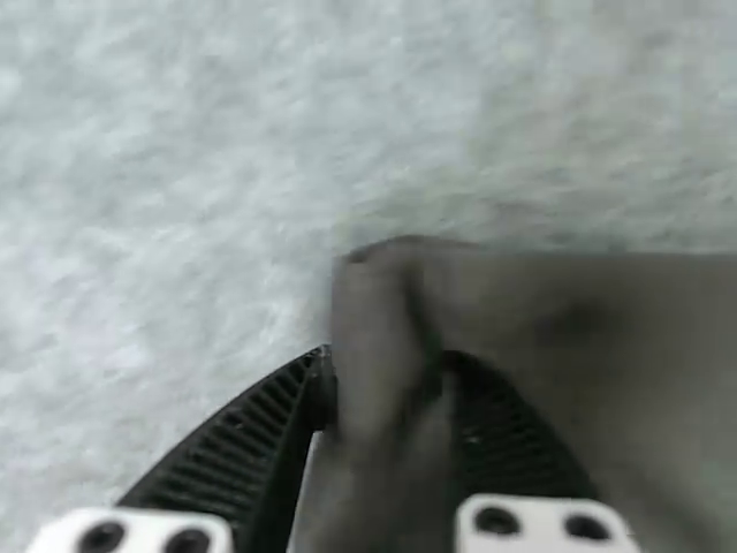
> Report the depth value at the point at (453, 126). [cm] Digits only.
10.5
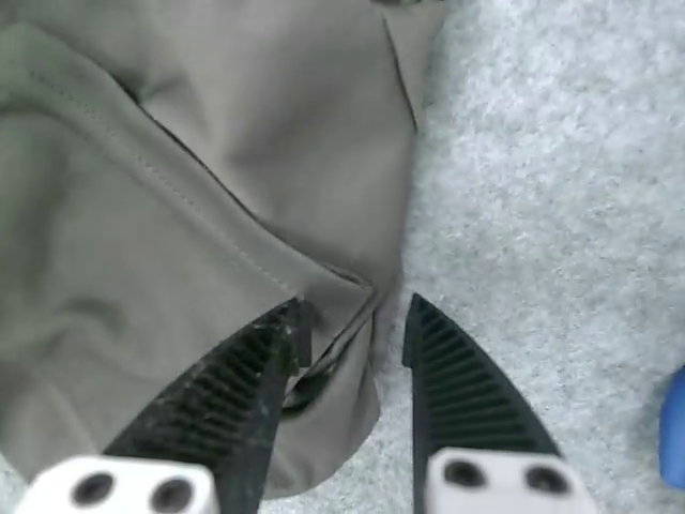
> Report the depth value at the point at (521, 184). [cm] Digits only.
13.7
